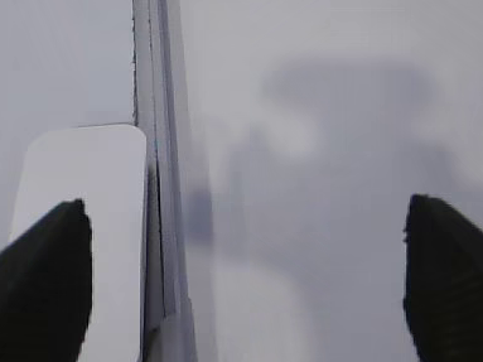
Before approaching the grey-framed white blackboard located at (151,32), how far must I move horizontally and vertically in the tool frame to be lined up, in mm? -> Move the gripper 56 mm to the left and 48 mm down.
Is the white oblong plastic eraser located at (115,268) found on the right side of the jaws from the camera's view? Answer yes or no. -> no
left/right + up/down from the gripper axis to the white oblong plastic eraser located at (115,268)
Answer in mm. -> Aligning the claw with the white oblong plastic eraser located at (115,268) in the gripper's frame takes 55 mm to the left and 101 mm down.
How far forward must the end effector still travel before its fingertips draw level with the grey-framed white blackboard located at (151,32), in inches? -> 11.3 in in the pointing direction.
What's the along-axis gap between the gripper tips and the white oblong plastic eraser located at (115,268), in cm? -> Still 11.8 cm.
